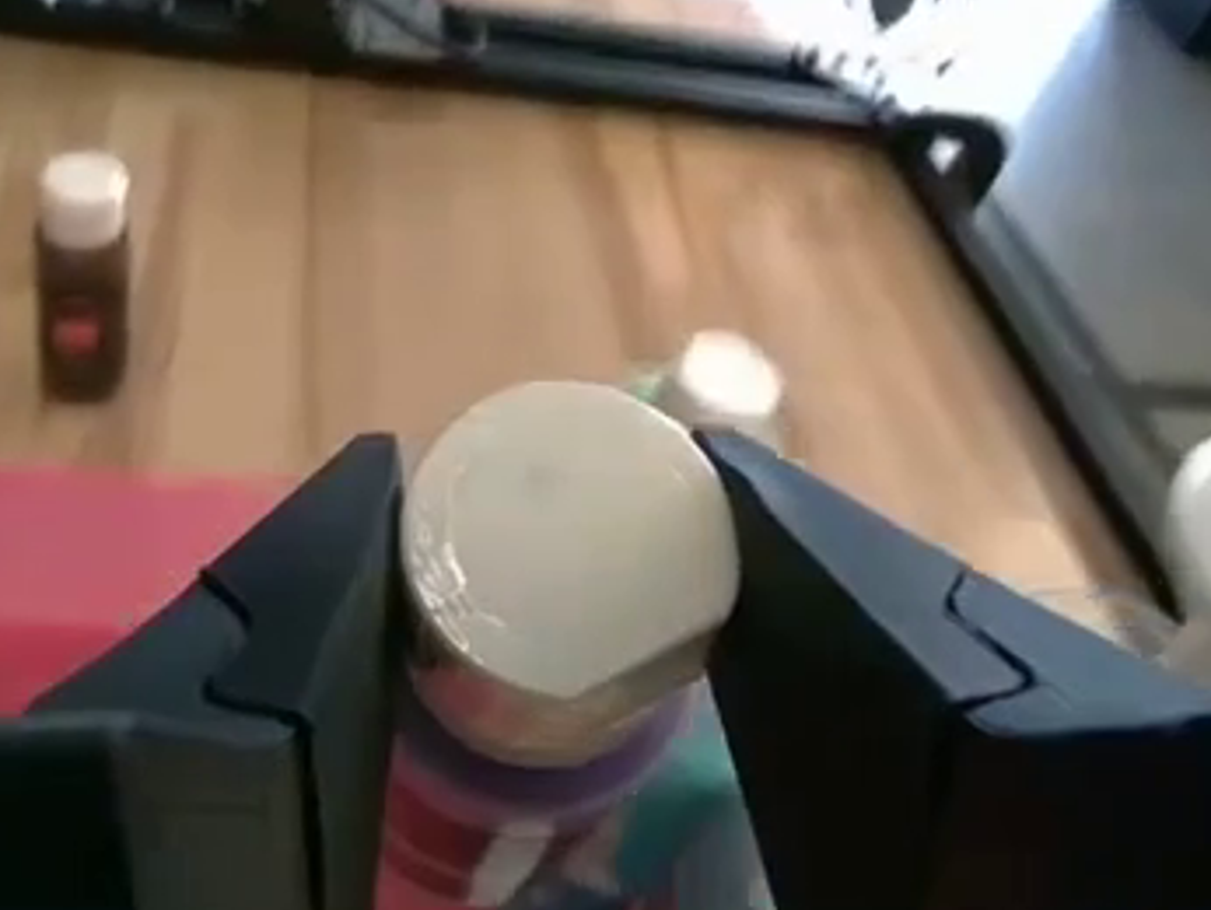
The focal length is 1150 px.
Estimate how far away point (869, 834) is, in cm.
6.9
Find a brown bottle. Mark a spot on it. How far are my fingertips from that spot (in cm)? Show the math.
Where the fingertips would meet: pixel (573, 490), depth: about 10.9 cm
Brown bottle: pixel (85, 176), depth: about 38.2 cm
Forward = object depth - fingertip depth = 38.2 - 10.9 = 27.3 cm
Right of the fingertips: about -13.7 cm
Down from the fingertips: about -5.8 cm
Straight-line distance = sqrt(forward^2 + right^2 + down^2) = sqrt(27.3^2 + (-13.7)^2 + (-5.8)^2) = 31.1 cm
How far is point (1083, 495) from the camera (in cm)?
51.1
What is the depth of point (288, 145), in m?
0.584
